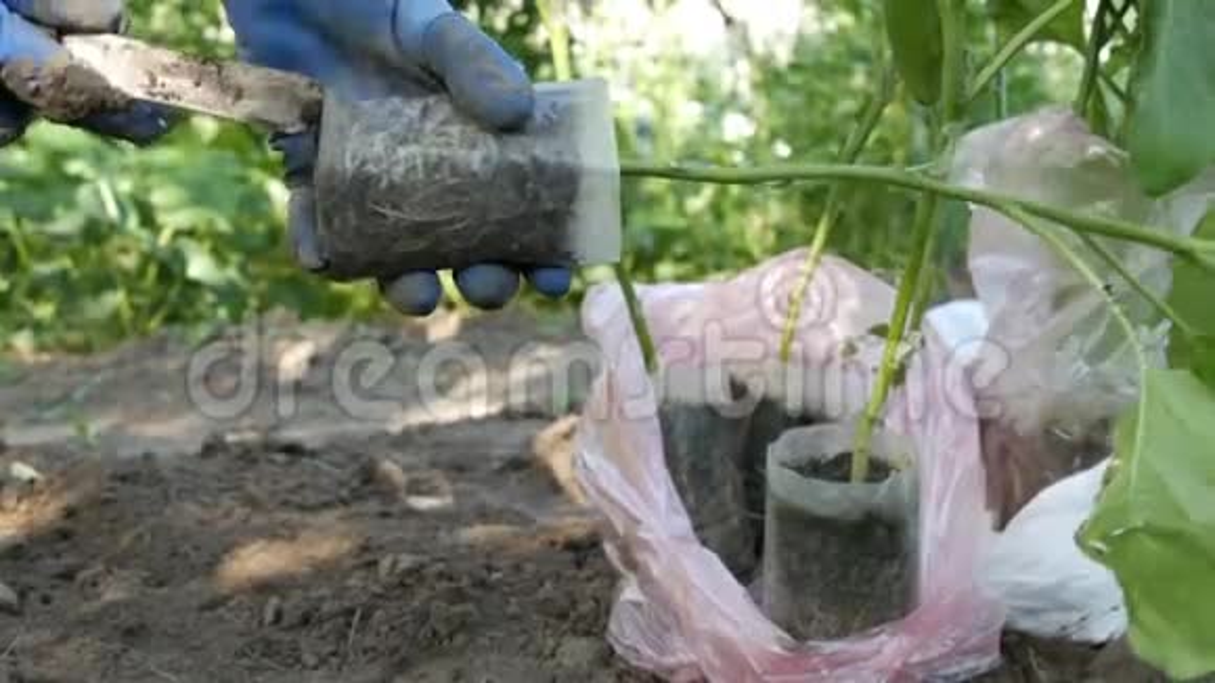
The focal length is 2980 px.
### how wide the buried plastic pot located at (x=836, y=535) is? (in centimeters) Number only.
7.5

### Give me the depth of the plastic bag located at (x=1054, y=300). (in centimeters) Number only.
162.1

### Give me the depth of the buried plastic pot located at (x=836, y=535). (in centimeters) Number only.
149.7

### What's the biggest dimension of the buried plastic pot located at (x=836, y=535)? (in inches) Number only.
4.2

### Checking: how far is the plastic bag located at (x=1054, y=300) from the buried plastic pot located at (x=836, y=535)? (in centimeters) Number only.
21.5

